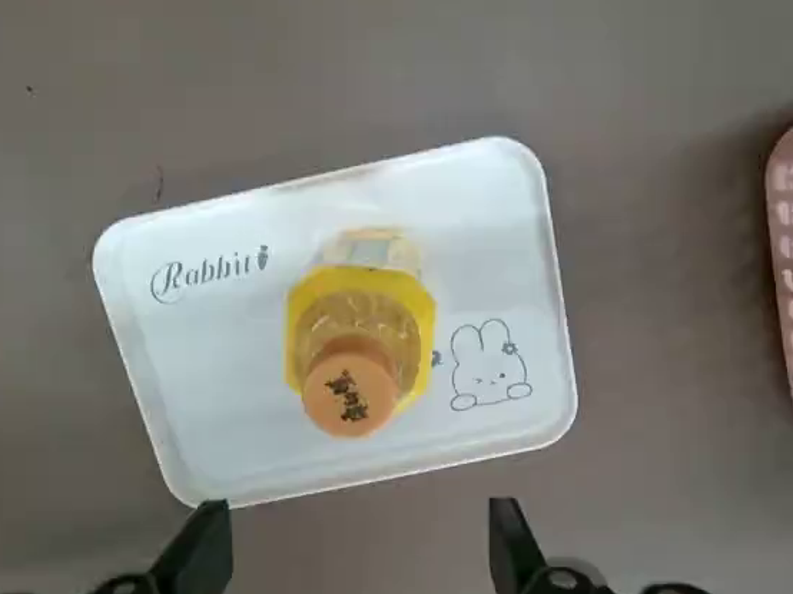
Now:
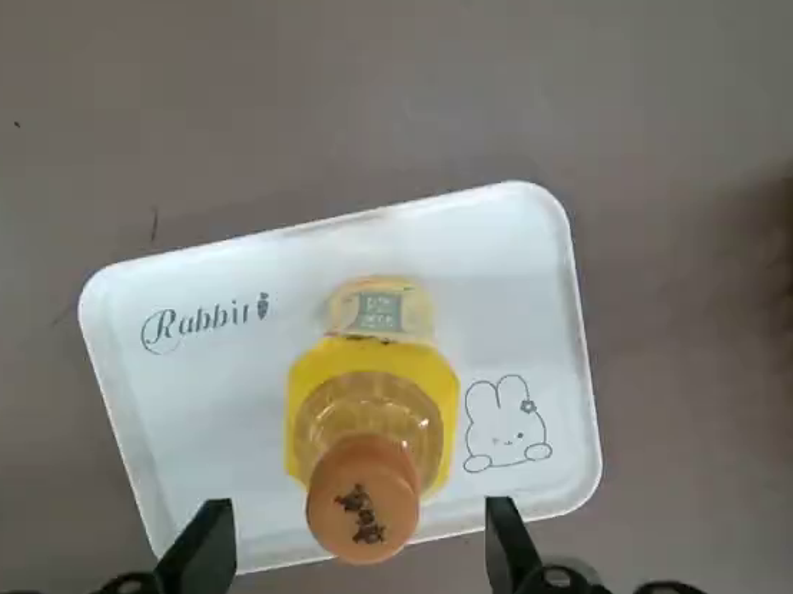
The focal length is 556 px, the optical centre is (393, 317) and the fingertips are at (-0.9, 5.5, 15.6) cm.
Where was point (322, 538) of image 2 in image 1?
[317, 419]
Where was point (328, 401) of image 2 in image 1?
[321, 314]
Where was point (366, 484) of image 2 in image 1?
[351, 370]
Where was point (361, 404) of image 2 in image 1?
[350, 315]
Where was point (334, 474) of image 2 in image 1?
[324, 364]
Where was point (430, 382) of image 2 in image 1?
[410, 301]
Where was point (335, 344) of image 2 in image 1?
[327, 271]
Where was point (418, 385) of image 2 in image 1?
[400, 303]
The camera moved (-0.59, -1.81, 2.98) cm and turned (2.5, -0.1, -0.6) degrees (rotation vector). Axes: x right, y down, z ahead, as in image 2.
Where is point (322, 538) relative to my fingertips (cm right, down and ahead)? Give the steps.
In image 1: (317, 419)
Lens distortion: small
Without the rotation = (317, 419) rotated by (-2.5, 0.1, 0.6) degrees = (316, 443)
Parallax in y = 443 - 538 = -95 px
Pixels from centre = 443 - 317 = 126 px
Depth = (focal length * move down - pixels from centre * move ahead) / parallax = (556 * (-1.81) - 126 * 2.98) / (-95) = (-1006.36 - 375.48) / (-95) = -1381.84 / (-95) = 14.5 cm
Right of the camera = (x - centre x) * depth / focal length = (322 - 393) * 14.5 / 556 = -1.9 cm
Down from the camera = (y - centre y) * depth / focal length = (538 - 317) * 14.5 / 556 = 5.8 cm
Offset = (right, down, depth) - fingertips = (-1.9, 5.8, 14.5) - (-0.9, 5.5, 15.6) = (-1.0, 0.3, -1.1) cm
Is that point where the fingertips would close? yes
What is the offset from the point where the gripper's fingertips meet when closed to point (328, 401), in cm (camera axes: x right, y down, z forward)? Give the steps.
In image 1: (321, 314)
Lens distortion: small
Without the rotation = (321, 314) rotated by (-2.5, 0.1, 0.6) degrees = (322, 338)
Parallax in y = 338 - 401 = -63 px
Pixels from centre = 338 - 317 = 21 px
Depth = (focal length * move down - pixels from centre * move ahead) / parallax = (556 * (-1.81) - 21 * 2.98) / (-63) = (-1006.36 - 62.58) / (-63) = -1068.94 / (-63) = 17.0 cm
Right of the camera = (x - centre x) * depth / focal length = (328 - 393) * 17.0 / 556 = -2.0 cm
Down from the camera = (y - centre y) * depth / focal length = (401 - 317) * 17.0 / 556 = 2.6 cm
Offset = (right, down, depth) - fingertips = (-2.0, 2.6, 17.0) - (-0.9, 5.5, 15.6) = (-1.1, -2.9, 1.4) cm
Is that point where the fingertips would close? no
